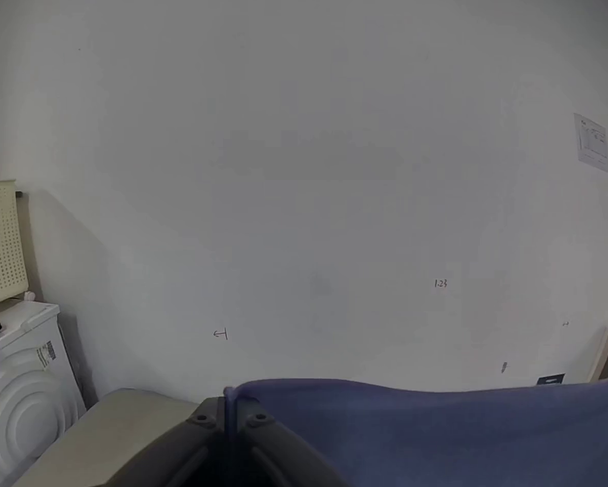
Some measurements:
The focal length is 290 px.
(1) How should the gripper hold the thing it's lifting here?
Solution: Pinch it firmly by the edge.
(2) distance camera the wall seen at (271, 125)
I need it in mm.
Solution: 729 millimeters
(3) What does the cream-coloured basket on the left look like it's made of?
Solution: Perforated plastic, it seems.
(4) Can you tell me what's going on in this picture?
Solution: A dark gripper is holding up a piece of blue fabric in front of a plain pale wall, with a white front-loading machine and a cream basket at the left.
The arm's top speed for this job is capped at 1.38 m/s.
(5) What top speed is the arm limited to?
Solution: The arm is limited to 1.38 m/s.
